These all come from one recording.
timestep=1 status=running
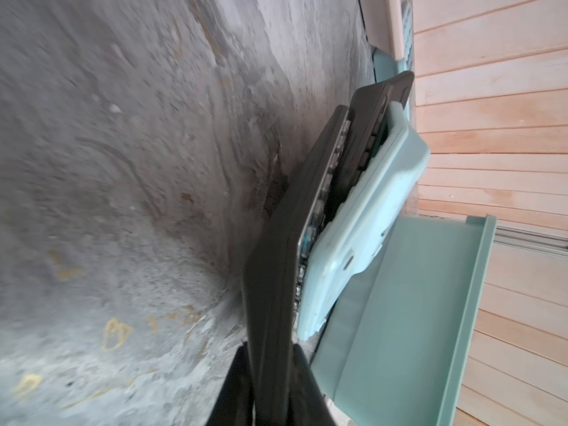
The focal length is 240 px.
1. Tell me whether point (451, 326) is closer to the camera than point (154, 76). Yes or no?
no
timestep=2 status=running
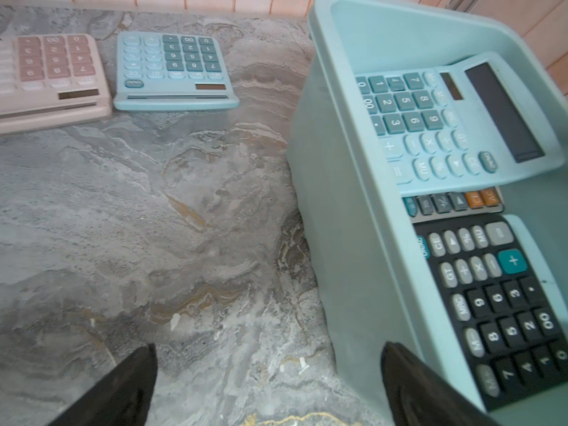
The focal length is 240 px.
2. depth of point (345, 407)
roughly 21.0 centimeters
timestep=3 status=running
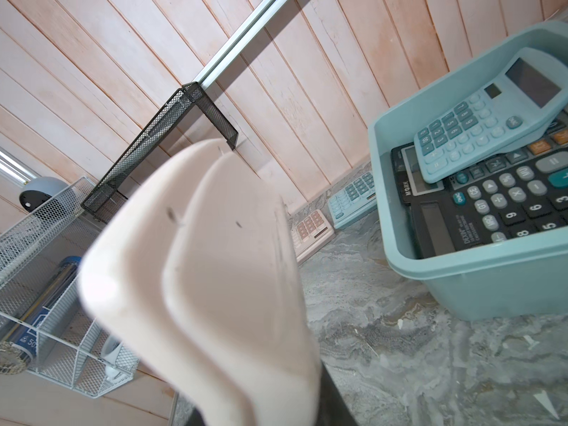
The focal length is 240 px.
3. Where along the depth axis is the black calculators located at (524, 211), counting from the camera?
roughly 23.2 centimeters
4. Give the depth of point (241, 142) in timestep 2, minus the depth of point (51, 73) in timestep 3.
-20.0 centimeters
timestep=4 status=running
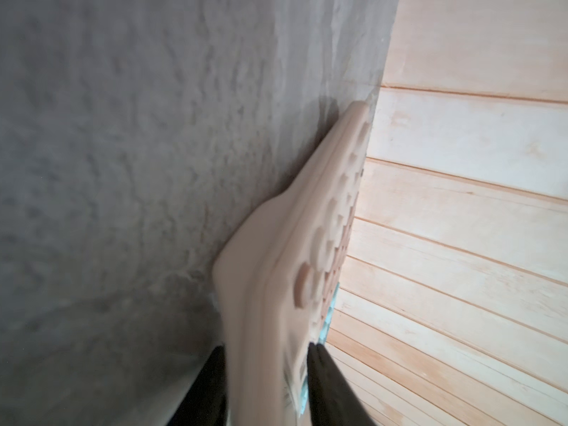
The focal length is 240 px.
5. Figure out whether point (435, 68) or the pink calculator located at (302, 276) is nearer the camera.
the pink calculator located at (302, 276)
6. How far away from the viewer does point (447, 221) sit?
roughly 24.5 centimeters
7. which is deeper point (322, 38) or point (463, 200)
point (463, 200)
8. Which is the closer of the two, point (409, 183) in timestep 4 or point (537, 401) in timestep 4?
point (409, 183) in timestep 4
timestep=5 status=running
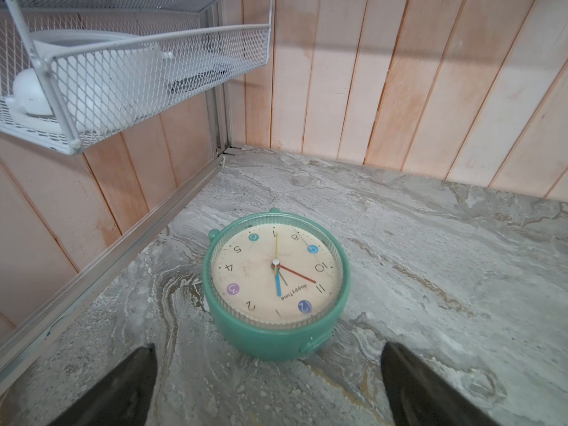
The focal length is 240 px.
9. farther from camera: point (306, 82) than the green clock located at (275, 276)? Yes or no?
yes
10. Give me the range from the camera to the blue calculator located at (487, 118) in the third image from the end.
roughly 29.5 centimeters
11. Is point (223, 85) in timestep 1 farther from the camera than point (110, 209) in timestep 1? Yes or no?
yes
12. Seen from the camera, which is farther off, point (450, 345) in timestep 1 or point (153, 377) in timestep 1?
point (450, 345) in timestep 1
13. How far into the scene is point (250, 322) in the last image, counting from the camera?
roughly 15.8 centimeters
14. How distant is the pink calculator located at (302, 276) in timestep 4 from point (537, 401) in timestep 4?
roughly 44.7 centimeters
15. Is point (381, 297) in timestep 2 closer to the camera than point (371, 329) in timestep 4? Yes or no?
yes
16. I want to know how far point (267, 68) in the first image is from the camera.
roughly 16.3 centimeters
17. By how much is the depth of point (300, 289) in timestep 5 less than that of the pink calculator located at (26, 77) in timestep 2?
3.0 centimeters
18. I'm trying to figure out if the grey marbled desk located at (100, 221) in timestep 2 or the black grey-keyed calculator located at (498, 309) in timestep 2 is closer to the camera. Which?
the black grey-keyed calculator
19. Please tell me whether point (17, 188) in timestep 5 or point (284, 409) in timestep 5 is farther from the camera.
point (17, 188) in timestep 5
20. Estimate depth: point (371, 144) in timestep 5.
roughly 43.0 centimeters
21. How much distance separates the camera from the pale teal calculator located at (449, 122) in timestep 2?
roughly 20.0 centimeters
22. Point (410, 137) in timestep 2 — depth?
roughly 18.7 centimeters
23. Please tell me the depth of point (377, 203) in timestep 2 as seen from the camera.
roughly 12.7 centimeters
